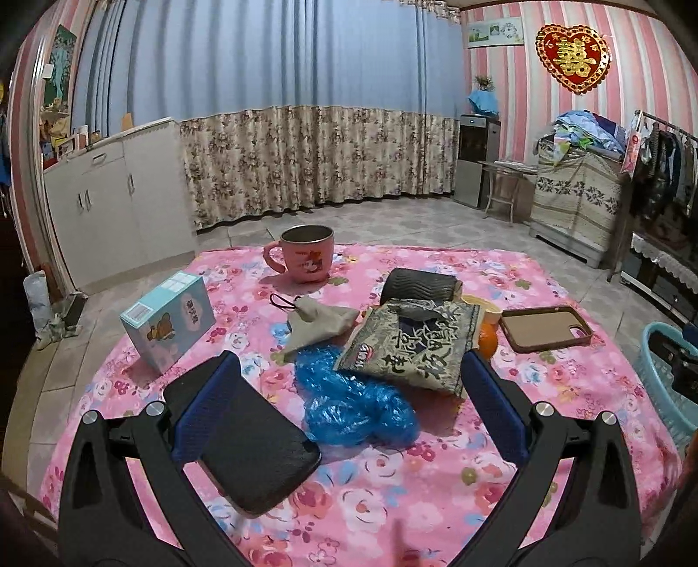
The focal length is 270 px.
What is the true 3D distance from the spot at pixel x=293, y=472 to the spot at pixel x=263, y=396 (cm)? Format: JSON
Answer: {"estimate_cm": 8.8}
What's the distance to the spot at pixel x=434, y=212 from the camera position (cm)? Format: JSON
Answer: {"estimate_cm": 239.3}
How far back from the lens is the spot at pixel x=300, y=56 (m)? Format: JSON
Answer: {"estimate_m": 1.652}
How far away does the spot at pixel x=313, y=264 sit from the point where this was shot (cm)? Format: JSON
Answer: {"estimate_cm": 37.6}
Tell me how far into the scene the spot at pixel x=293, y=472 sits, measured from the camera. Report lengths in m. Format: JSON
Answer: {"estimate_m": 0.152}
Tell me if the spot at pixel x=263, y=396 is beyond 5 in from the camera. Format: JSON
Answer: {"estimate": true}
